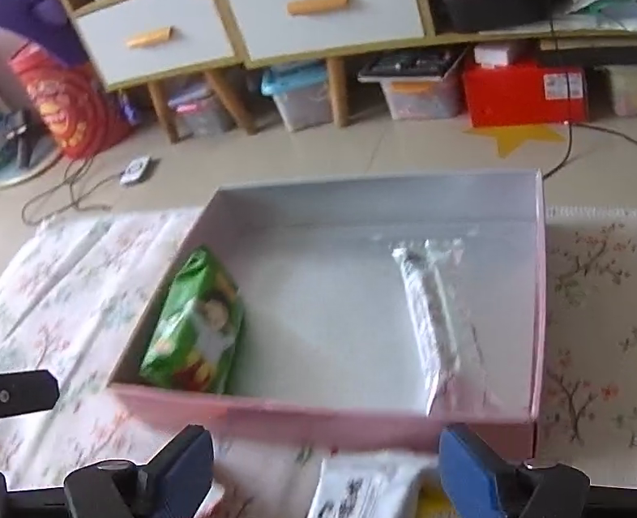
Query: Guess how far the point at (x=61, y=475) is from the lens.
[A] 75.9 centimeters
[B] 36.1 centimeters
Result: B
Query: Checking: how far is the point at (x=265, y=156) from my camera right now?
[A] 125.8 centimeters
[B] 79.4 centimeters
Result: A
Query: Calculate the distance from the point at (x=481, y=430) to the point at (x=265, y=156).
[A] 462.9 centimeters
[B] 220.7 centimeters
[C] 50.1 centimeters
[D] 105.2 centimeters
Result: D
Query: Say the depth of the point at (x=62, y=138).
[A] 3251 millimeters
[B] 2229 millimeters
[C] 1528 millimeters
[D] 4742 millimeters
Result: C
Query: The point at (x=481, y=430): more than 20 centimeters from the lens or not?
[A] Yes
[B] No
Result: A
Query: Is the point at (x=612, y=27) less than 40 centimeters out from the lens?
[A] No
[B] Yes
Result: A
